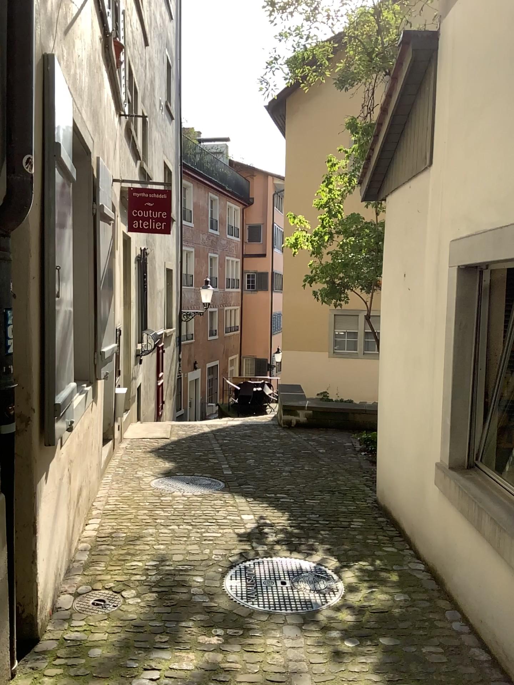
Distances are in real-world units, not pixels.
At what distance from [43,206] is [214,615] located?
7.13 feet

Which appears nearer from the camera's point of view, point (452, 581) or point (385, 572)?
point (452, 581)

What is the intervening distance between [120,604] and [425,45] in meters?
3.87

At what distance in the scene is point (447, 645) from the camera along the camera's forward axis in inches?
106

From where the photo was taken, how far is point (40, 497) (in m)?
2.67

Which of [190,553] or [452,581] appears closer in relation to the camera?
[452,581]

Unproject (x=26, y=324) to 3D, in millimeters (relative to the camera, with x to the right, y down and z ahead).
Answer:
(-1003, -72, 2475)

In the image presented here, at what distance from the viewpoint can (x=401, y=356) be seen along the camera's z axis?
432 cm

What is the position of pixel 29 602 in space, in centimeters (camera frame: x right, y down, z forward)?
(-101, 115, 252)

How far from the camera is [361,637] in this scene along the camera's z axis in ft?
9.08

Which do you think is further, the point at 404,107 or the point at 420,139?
the point at 404,107

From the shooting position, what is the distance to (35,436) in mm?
2543

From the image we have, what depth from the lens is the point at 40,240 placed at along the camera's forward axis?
2.53m

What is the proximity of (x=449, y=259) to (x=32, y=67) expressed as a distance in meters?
2.27

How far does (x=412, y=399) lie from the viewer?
3.98 m

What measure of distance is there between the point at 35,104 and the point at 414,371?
2.82 metres

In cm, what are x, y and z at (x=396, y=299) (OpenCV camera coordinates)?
(111, -33, 457)

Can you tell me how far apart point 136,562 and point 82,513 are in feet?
2.69

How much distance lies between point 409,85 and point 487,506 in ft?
9.71

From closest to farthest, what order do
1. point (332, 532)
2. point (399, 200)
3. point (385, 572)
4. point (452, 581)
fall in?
point (452, 581) → point (385, 572) → point (332, 532) → point (399, 200)

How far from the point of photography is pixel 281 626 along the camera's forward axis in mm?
2863

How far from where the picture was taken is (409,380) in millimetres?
4062

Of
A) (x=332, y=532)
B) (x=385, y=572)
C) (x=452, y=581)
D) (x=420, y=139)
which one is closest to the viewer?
(x=452, y=581)
